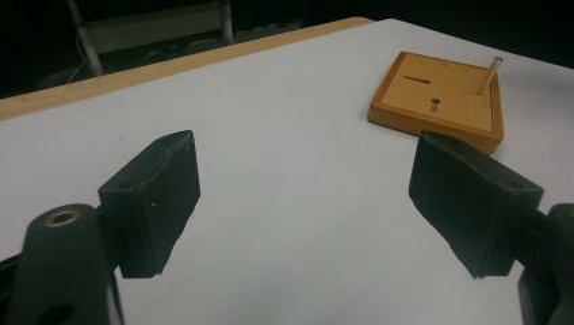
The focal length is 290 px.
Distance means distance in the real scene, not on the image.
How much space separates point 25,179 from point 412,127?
33.4 centimetres

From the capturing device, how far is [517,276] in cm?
18.2

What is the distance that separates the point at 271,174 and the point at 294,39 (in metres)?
0.369

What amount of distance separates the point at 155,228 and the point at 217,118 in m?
0.237

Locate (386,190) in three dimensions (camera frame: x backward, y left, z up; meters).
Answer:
(-0.234, -0.079, -0.022)

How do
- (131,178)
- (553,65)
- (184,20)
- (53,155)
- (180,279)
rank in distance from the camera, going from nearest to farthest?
(131,178) → (180,279) → (53,155) → (553,65) → (184,20)

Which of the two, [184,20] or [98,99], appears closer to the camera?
[98,99]

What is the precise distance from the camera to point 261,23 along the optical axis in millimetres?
2069

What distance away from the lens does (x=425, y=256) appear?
0.190m

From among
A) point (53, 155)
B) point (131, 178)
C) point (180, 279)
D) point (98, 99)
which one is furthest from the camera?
point (98, 99)

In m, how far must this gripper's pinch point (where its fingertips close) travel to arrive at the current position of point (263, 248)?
0.103

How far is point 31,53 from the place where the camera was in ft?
4.754

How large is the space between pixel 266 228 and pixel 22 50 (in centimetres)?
186.0

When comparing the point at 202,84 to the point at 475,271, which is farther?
the point at 202,84

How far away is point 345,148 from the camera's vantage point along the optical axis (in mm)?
273

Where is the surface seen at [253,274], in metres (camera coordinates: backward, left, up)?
(-0.175, 0.020, -0.067)

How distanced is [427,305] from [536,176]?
0.587 feet

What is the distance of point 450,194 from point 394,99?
24.1 cm

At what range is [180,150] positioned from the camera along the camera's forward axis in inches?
3.53

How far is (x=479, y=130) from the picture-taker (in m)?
0.266

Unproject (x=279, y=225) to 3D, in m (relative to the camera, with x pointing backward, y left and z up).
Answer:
(-0.204, 0.005, -0.043)

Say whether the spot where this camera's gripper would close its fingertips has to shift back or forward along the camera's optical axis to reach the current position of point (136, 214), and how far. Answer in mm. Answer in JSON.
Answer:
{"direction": "back", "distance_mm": 40}

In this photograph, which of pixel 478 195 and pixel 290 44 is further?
pixel 290 44

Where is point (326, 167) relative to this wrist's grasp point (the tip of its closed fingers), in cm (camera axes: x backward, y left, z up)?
(-14.4, -2.9, -0.9)

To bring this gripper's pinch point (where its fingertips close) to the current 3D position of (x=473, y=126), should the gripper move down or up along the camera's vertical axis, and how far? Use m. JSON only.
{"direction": "up", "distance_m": 0.029}

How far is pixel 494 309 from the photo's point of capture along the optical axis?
0.166 metres

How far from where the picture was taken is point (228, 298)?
164mm
